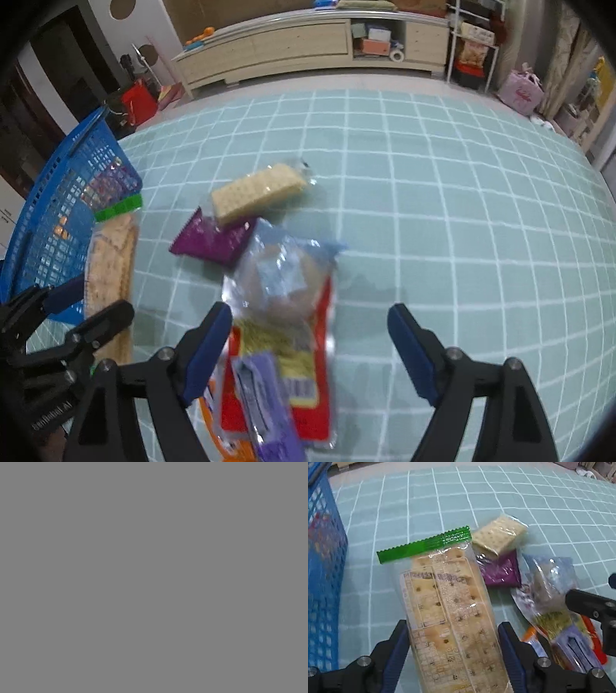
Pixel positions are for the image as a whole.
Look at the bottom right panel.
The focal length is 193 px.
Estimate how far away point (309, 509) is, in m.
0.12
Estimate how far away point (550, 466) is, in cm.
125.7
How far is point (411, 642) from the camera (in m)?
0.11
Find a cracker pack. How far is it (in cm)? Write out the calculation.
Pixel: (453, 623)
Edge pixels: (411, 646), (495, 621)
Size in pixels = √((495 - 411)² + (646 - 621)²) = 88 px
Physical size ≈ 5.4 cm
Distance from the camera = focal length × physical size / size in pixels = 193 × 5.4 / 88 = 11.8 cm
